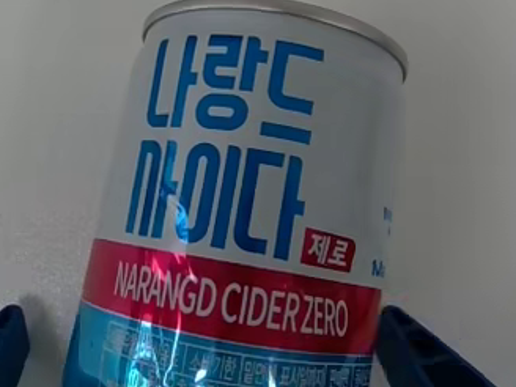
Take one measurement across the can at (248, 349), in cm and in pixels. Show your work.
Actual size ≈ 5.1 cm
Edge pixels: (76, 321), (370, 369)
Apparent size = √((370 − 76)² + (369 − 321)²) = 298 px
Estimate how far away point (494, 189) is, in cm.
14.5
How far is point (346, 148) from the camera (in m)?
0.10
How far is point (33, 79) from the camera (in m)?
0.15
